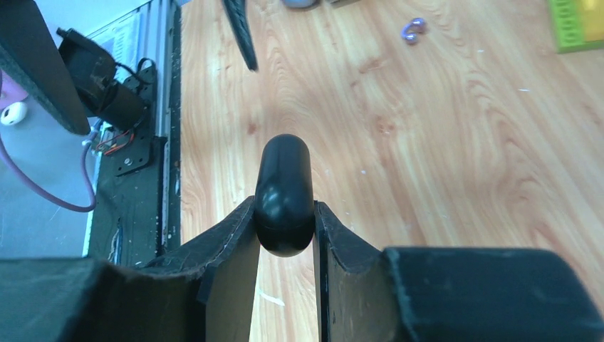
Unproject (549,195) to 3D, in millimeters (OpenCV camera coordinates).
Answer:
(213, 22, 256)

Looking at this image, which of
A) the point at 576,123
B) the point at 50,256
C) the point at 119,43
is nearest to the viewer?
the point at 576,123

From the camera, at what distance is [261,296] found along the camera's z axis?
0.313m

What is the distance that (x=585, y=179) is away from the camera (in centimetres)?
25.2

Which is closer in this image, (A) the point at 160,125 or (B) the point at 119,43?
(A) the point at 160,125

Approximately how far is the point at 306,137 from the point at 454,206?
0.575 feet

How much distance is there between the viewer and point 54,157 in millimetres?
545

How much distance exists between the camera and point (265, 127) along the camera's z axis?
397 millimetres

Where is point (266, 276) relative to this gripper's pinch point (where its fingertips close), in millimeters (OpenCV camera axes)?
(-28, 95, 170)

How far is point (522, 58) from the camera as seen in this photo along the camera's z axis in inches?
12.18

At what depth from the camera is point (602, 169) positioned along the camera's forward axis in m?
0.250

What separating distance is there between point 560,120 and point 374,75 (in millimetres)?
186

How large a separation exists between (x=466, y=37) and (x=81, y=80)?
46.2 centimetres

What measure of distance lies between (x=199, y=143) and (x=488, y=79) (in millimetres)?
360

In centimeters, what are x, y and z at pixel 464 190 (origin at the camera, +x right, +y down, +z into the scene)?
(15.4, 2.0, 28.2)

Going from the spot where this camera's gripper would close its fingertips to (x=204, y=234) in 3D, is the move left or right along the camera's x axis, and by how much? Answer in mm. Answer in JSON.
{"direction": "left", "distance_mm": 25}

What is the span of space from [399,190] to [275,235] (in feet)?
0.720

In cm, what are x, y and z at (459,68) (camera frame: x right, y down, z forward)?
(17.5, -11.0, 33.0)

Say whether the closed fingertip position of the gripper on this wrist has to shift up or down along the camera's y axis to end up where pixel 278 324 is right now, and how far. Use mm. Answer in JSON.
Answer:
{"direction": "down", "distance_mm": 134}

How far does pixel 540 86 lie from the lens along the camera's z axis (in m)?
0.293

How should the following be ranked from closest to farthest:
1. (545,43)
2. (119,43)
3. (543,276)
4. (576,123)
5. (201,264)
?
(543,276) < (201,264) < (576,123) < (545,43) < (119,43)

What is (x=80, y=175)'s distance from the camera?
1.631 feet

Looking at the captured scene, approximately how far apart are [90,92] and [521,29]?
1.663 ft

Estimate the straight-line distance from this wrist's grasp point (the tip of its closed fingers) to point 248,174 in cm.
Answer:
23.7

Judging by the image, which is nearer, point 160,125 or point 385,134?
point 385,134

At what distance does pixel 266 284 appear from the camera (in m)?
0.316

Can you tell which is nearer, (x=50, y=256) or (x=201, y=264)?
(x=201, y=264)
